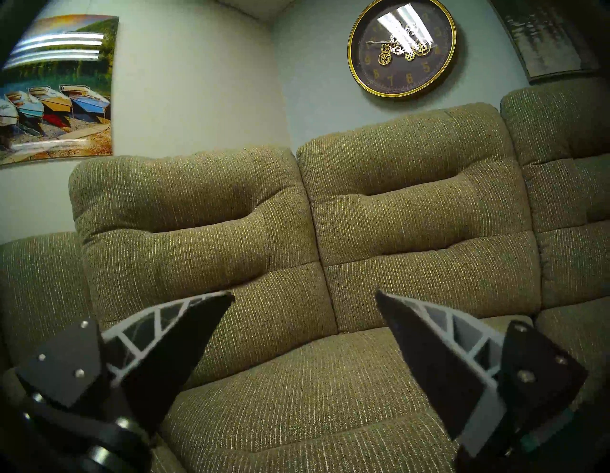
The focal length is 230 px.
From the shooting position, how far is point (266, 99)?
5.185ft

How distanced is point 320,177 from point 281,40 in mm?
1537

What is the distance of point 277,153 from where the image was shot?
815 mm

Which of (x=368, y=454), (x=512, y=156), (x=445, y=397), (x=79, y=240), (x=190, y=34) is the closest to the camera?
(x=445, y=397)

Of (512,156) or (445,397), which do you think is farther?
(512,156)

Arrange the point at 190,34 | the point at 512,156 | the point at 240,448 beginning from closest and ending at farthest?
the point at 240,448, the point at 512,156, the point at 190,34

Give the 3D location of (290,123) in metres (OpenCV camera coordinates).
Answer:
(-0.083, -0.799, 1.676)

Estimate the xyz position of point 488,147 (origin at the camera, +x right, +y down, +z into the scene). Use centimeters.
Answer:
(56.2, -25.4, 61.5)

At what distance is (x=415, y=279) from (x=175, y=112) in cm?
130.9

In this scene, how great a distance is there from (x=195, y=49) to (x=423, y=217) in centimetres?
153.2

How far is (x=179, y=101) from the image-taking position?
112.3 cm

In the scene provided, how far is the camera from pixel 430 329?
73mm

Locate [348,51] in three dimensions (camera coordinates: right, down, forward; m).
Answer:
(0.265, -1.030, 1.208)

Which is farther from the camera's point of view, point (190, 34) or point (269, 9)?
point (269, 9)

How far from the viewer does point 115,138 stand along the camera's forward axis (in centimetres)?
89.0

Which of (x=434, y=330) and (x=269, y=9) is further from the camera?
(x=269, y=9)

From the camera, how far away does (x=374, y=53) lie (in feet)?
3.755

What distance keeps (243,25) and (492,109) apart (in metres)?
1.761

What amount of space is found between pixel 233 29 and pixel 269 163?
55.50 inches

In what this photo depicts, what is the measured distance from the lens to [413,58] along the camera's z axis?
1019mm

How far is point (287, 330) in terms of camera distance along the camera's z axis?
1.949 feet

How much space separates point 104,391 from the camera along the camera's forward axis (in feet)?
0.143

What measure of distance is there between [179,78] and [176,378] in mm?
1510
